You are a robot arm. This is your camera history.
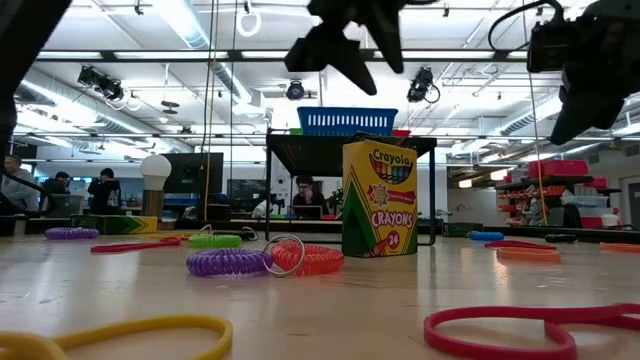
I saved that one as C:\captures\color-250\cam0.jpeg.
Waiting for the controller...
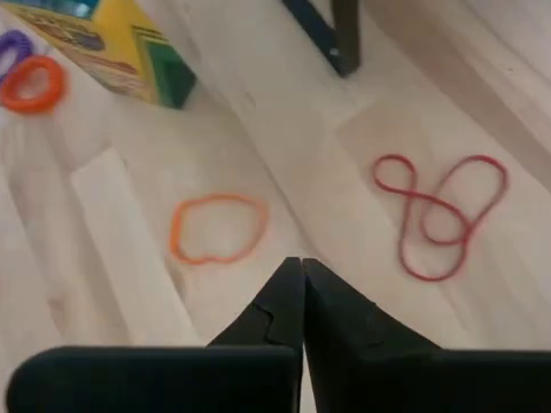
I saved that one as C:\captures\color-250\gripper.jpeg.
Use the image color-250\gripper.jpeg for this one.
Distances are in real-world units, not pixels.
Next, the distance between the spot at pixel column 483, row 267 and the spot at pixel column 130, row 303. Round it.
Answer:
Around 22 cm
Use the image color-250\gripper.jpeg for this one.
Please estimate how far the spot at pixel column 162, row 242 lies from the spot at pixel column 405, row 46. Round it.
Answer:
Around 20 cm
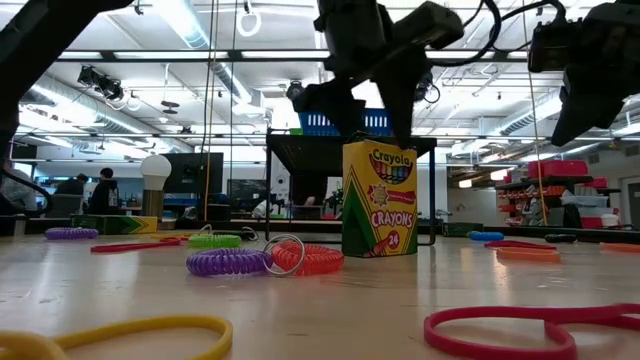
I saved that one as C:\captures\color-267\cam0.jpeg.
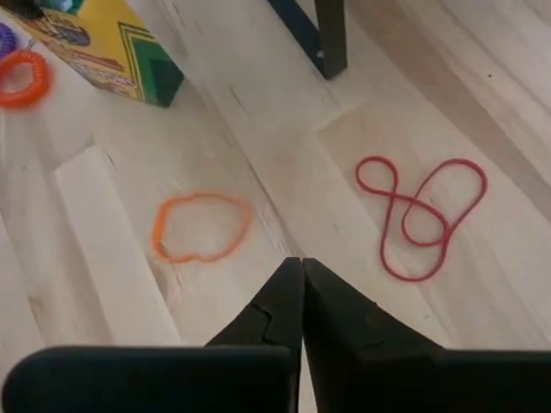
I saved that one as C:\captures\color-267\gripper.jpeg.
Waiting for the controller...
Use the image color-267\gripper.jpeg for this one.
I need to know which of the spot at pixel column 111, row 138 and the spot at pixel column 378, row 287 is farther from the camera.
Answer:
The spot at pixel column 111, row 138
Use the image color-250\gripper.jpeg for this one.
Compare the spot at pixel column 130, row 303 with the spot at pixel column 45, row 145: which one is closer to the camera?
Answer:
The spot at pixel column 130, row 303
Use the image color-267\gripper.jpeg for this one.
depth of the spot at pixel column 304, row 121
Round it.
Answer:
Around 24 cm
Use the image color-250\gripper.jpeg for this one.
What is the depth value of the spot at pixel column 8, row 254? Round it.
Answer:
Around 28 cm
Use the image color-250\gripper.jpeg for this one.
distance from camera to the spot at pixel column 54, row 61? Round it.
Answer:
Around 30 cm
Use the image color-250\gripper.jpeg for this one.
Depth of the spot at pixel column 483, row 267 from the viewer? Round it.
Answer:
Around 20 cm
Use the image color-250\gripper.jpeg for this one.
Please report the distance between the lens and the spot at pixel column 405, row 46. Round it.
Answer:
Around 24 cm
